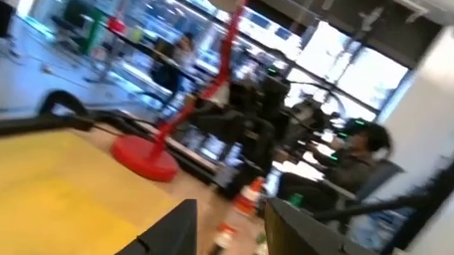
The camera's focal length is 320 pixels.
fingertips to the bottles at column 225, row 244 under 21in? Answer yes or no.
Yes.
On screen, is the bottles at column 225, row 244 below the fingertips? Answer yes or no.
Yes.
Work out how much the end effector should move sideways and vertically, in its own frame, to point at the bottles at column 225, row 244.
0.8in to the right, then 9.2in down.
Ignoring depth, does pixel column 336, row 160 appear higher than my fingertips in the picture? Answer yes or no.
Yes.
